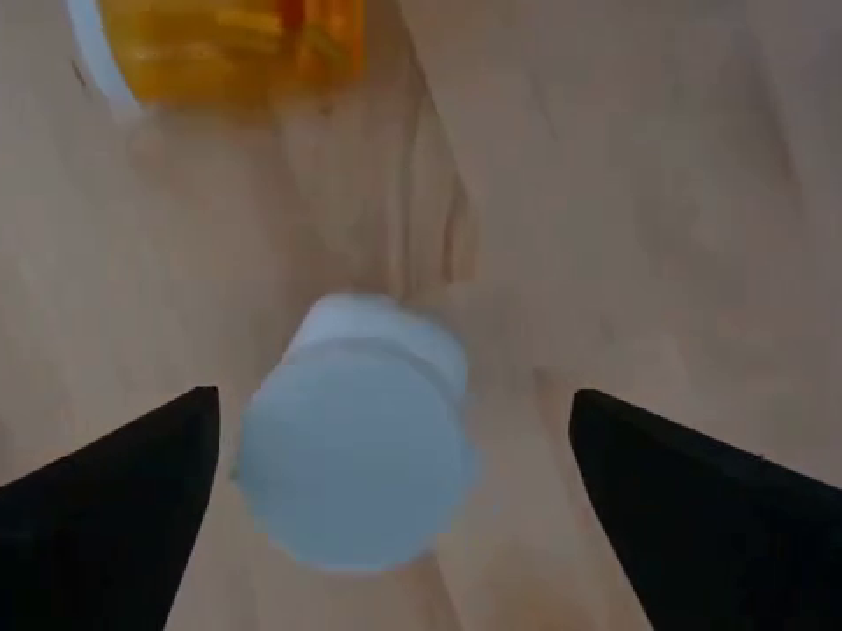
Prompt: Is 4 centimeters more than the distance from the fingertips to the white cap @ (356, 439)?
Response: Yes.

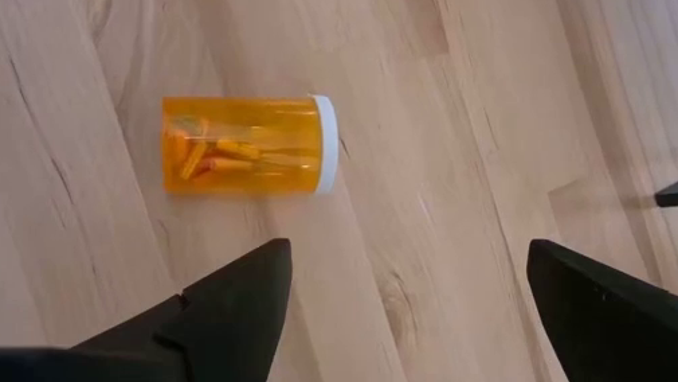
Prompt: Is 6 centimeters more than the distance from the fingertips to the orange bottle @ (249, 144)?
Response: No.

